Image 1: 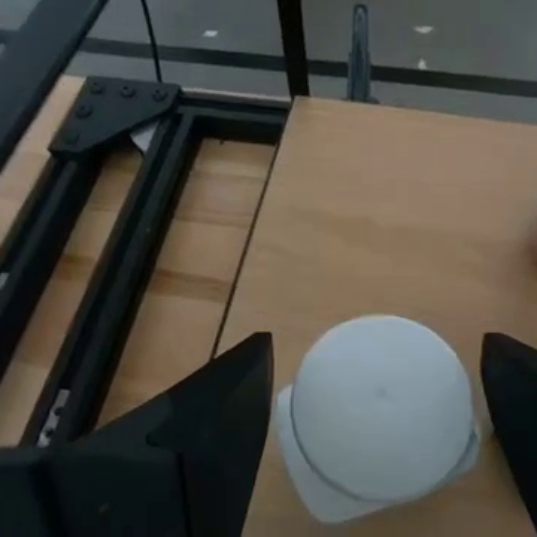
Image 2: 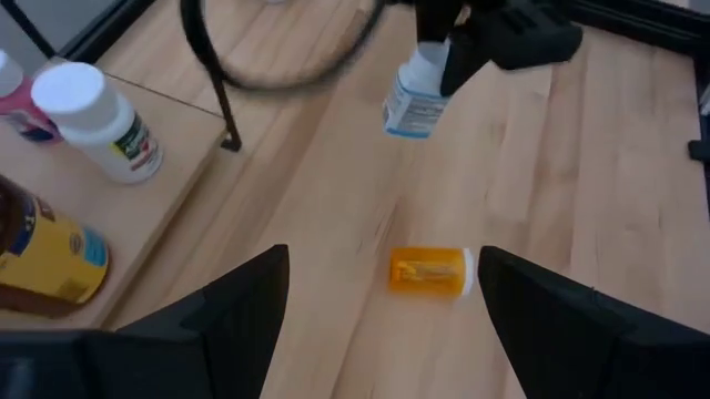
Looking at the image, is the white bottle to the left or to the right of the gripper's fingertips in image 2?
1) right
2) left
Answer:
2
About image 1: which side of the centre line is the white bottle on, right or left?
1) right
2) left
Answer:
1
